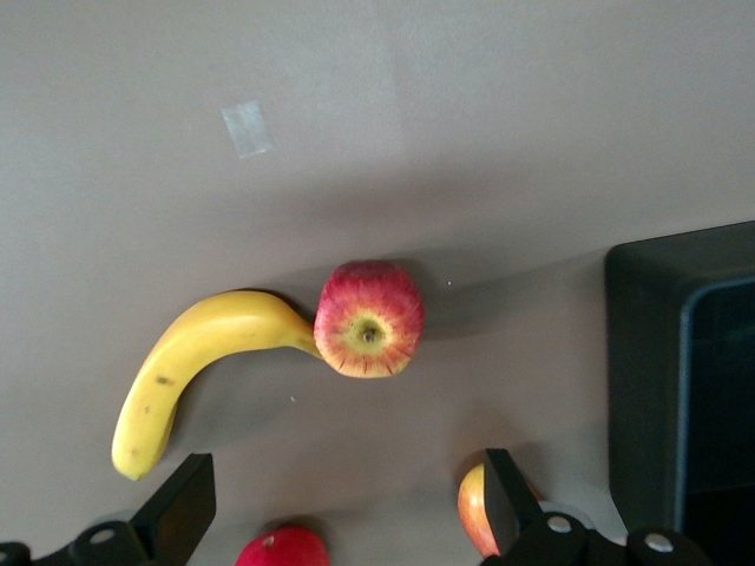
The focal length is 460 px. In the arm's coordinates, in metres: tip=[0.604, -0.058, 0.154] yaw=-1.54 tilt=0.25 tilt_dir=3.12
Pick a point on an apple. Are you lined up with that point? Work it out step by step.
Apple: pixel (371, 309)
Spot straight below the gripper: (364, 338)
Gap right in the picture ≈ 0.004 m
Gap up in the picture ≈ 0.018 m
Picture right, in the arm's axes = (cos(yaw), sin(yaw)) = (cos(-1.54), sin(-1.54)) = (0.031, -1.000)
Picture up, in the arm's axes = (-sin(yaw), cos(yaw)) = (1.000, 0.031)
Move = gap right × picture right + gap up × picture up = 0.004 × (0.031, -1.000) + 0.018 × (1.000, 0.031) = (0.018, -0.003) m
Target = tip + move = (0.604, -0.058) + (0.018, -0.003) = (0.622, -0.061) m
Distance to move = √(0.018² + (-0.003)²) = 0.018 m
Lined up (within 0.02 m)? 0.018 < 0.02, so yes
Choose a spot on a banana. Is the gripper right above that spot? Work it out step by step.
Banana: pixel (234, 321)
Spot straight below the gripper: (364, 338)
Gap right in the picture ≈ -0.083 m
Gap up in the picture ≈ 0.001 m
Picture right, in the arm's axes = (cos(yaw), sin(yaw)) = (cos(-1.54), sin(-1.54)) = (0.031, -1.000)
Picture up, in the arm's axes = (-sin(yaw), cos(yaw)) = (1.000, 0.031)
Move = gap right × picture right + gap up × picture up = -0.083 × (0.031, -1.000) + 0.001 × (1.000, 0.031) = (-0.002, 0.083) m
Target = tip + move = (0.604, -0.058) + (-0.002, 0.083) = (0.602, 0.025) m
Distance to move = √((-0.002)² + 0.083²) = 0.083 m
Lined up (within 0.02 m)? 0.083 ≥ 0.02, so no
